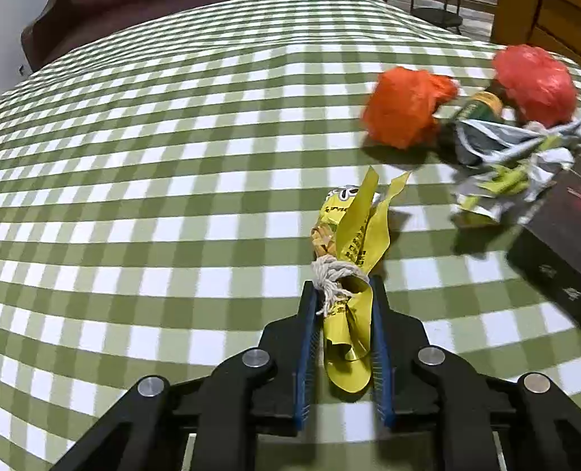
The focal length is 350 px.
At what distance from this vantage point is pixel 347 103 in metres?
0.209

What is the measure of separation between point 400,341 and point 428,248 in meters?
0.069

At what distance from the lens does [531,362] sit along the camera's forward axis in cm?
10.4

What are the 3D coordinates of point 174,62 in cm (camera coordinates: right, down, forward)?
(-11.5, -15.8, 28.3)

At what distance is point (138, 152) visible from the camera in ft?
0.670

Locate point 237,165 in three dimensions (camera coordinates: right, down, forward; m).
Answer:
(-0.029, -0.038, 0.185)

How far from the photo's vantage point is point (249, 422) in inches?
2.52

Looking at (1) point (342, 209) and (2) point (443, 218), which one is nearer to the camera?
(1) point (342, 209)

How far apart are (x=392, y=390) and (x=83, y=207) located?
0.628ft

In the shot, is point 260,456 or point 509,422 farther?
point 260,456

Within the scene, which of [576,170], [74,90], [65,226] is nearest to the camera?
[576,170]

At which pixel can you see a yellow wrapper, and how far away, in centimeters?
(353, 244), 12.2 centimeters

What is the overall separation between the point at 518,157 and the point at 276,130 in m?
0.138

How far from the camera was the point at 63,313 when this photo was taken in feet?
0.462

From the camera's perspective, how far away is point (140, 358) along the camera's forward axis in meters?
0.126

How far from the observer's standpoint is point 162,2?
4.483 ft

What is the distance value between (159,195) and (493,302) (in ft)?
0.560

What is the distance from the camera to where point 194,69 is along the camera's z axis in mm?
267
